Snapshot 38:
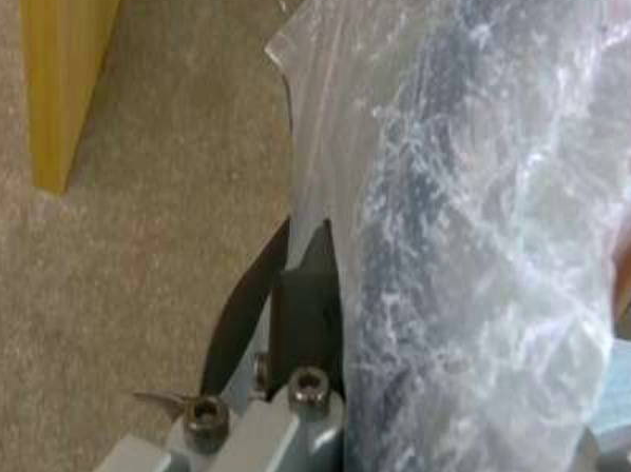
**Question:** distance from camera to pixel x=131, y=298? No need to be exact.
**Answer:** Somewhere near 0.41 m.

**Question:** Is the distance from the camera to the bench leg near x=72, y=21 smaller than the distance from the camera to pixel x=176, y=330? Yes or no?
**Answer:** Yes

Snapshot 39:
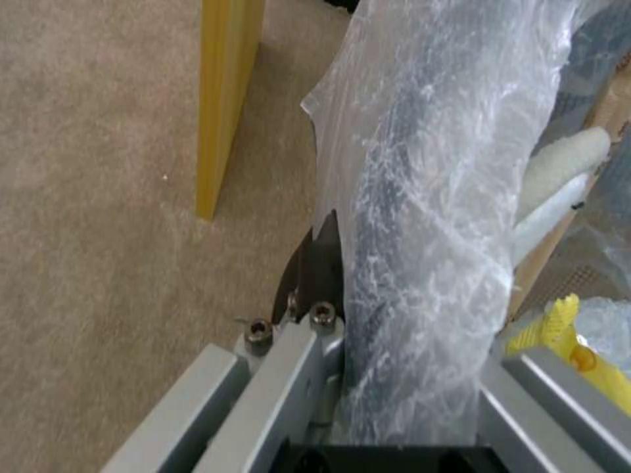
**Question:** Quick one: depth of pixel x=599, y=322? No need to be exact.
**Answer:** I'd estimate 0.16 m.

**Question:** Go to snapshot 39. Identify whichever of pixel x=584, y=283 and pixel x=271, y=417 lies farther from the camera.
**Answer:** Pixel x=584, y=283 is farther.

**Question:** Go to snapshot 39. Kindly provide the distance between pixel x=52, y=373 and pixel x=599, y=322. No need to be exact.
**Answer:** 0.45 m or so.

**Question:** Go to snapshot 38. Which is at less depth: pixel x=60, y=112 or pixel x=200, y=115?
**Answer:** Closer: pixel x=60, y=112

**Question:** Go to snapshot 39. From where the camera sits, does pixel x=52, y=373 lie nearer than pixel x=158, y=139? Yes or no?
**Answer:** Yes

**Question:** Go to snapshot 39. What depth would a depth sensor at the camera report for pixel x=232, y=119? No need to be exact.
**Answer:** It's 0.47 m away.

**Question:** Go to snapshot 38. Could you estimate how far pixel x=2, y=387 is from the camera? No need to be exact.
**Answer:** Around 0.35 m.

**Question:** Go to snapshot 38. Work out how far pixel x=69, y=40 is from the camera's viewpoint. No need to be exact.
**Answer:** It's about 0.35 m away.

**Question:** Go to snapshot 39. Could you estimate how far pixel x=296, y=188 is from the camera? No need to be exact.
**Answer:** 0.53 m from the camera.

